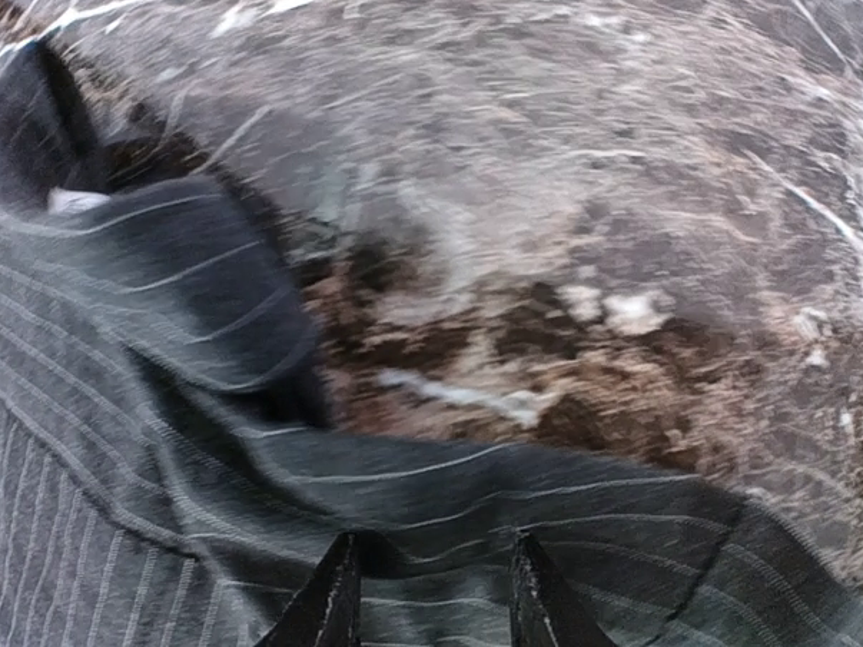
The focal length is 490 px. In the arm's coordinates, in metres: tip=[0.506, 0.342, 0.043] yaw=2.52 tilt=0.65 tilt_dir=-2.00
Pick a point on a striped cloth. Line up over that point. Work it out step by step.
Striped cloth: pixel (168, 500)
Going straight down, the gripper lands at: (438, 548)
Error right in the picture ≈ -0.073 m
Error up in the picture ≈ 0.003 m
Picture right, in the arm's axes = (cos(yaw), sin(yaw)) = (cos(2.52), sin(2.52)) = (-0.813, 0.582)
Picture up, in the arm's axes = (-sin(yaw), cos(yaw)) = (-0.582, -0.813)
Move = error right · picture right + error up · picture up = -0.073 · (-0.813, 0.582) + 0.003 · (-0.582, -0.813) = (0.058, -0.045) m
Goal = tip + move = (0.506, 0.342) + (0.058, -0.045) = (0.564, 0.297) m
Distance to move = √(0.058² + (-0.045)²) = 0.073 m
Lined up before moving (within 0.02 m)? 0.073 ≥ 0.02, so no
